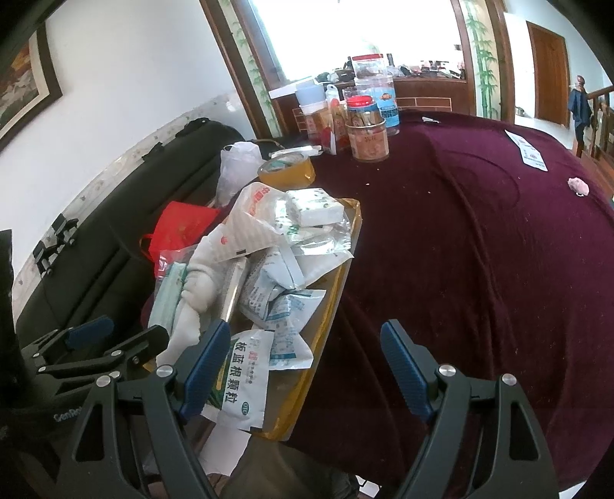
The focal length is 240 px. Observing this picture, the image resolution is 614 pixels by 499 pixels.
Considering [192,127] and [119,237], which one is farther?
[192,127]

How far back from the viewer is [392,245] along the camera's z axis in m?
0.280

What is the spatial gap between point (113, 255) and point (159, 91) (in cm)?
105.6

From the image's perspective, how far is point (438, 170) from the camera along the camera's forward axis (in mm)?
371

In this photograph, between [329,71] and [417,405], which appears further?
[329,71]

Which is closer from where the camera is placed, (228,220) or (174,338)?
(174,338)

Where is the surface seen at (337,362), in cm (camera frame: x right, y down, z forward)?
(2.8, 9.5, 19.8)

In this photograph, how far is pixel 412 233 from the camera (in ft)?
0.934

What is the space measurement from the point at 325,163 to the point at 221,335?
0.466m

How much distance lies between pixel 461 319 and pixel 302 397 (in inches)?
6.44

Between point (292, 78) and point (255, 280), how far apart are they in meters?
1.681

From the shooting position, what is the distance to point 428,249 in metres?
0.259

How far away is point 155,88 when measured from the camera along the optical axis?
0.951 meters

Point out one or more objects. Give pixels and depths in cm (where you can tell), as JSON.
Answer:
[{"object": "white sachet", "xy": [241, 377], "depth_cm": 15.3}, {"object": "paper slip", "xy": [531, 150]}]

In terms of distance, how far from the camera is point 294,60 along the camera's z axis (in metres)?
1.191

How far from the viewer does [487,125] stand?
0.463 metres

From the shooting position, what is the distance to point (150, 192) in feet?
3.276

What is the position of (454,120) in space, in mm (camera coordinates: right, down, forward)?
(449, -418, 521)
